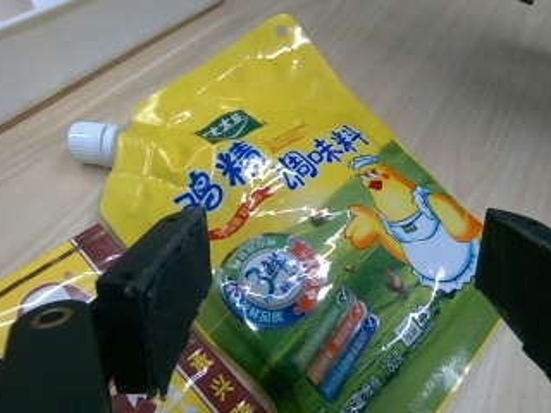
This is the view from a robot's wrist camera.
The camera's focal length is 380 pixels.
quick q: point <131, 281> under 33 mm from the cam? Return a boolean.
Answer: False
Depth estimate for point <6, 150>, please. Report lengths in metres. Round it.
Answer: Approx. 0.20 m
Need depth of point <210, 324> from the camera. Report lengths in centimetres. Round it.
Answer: Approx. 15 cm
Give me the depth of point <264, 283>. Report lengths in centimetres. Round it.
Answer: Approx. 15 cm
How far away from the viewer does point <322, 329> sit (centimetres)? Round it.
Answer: Approx. 14 cm
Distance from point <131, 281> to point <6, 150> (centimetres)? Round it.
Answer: Approx. 17 cm
